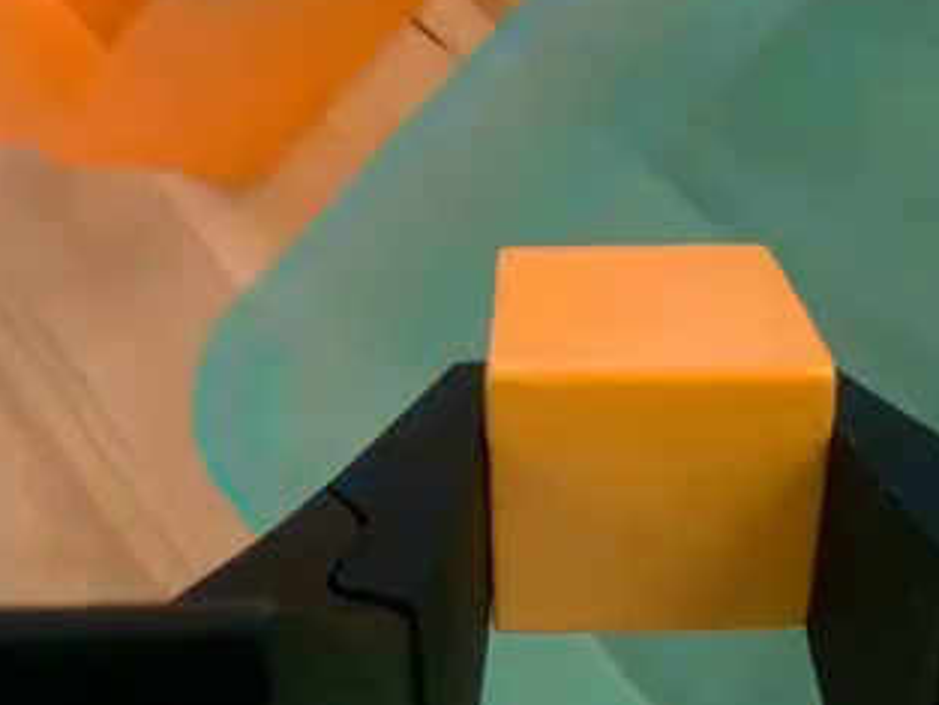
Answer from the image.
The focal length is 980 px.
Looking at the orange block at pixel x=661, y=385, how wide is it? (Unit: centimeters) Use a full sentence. To fit around the orange block at pixel x=661, y=385, the fingers should spread 3.0 cm.
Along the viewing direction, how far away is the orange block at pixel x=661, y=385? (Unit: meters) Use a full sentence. The camera is separated from the orange block at pixel x=661, y=385 by 0.083 m.
